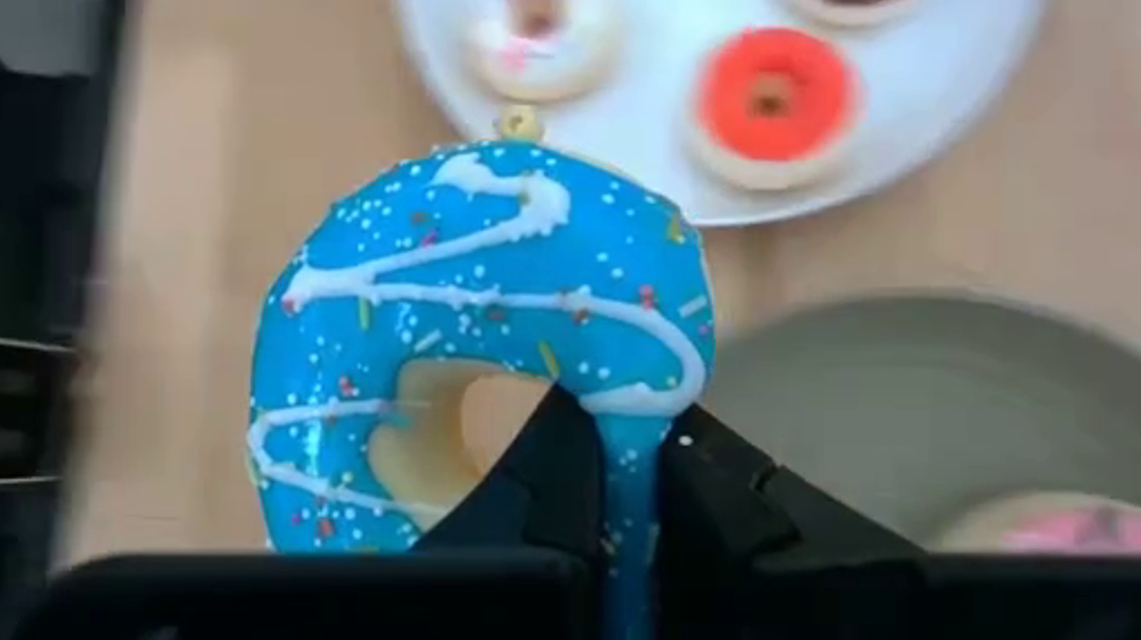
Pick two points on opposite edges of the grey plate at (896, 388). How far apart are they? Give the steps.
Actual span ≈ 5.3 cm
Edges: (979, 502), (986, 300)
Apparent span = √((986 - 979)² + (502 - 300)²) = 202 px
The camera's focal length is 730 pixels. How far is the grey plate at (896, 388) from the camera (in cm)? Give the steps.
Depth = focal length × actual span / apparent span = 730 × 5.3 / 202 = 19.2 cm
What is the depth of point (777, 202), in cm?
19.9
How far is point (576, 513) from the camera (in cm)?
6.5
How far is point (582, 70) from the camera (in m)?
0.215
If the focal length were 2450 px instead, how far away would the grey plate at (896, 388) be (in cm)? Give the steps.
Depth = focal length × actual span / apparent span = 2450 × 5.3 / 202 = 64.3 cm
